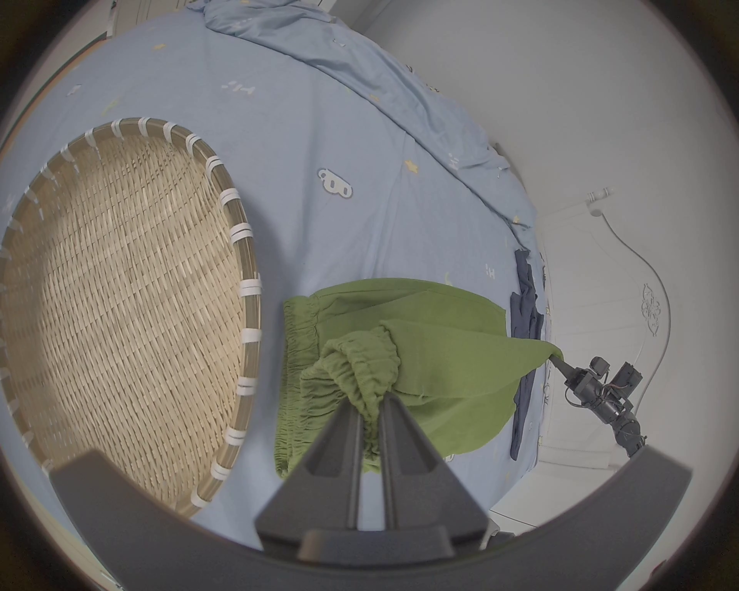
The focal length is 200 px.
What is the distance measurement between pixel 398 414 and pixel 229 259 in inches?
6.11

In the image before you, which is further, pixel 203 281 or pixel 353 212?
pixel 353 212

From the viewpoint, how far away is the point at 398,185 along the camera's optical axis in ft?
0.997

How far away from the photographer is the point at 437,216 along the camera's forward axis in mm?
354

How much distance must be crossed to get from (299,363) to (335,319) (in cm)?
5.2

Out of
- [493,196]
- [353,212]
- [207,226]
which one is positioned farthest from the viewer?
[493,196]

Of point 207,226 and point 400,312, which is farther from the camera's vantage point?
point 400,312

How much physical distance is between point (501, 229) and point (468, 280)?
36.0cm

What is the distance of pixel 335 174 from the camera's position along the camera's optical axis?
0.781ft

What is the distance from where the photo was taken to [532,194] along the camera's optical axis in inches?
43.28

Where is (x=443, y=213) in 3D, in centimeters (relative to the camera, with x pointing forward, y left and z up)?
(36.8, -14.8, 16.5)

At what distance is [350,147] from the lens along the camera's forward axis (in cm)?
26.2

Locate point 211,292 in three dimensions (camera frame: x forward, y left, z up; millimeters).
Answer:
(133, 127, 2)

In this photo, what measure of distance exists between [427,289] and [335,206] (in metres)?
0.162

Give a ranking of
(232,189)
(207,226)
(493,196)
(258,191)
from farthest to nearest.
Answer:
(493,196)
(258,191)
(207,226)
(232,189)

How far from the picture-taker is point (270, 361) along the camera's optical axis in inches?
6.48

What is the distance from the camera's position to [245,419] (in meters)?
0.082

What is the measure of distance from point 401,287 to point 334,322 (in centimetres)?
9.8

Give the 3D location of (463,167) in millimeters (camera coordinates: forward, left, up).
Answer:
(434, -244, 335)

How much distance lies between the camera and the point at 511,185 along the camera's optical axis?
1.857 ft

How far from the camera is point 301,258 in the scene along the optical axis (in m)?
0.197

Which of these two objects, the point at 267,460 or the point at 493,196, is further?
the point at 493,196

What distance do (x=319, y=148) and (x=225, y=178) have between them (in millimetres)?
189
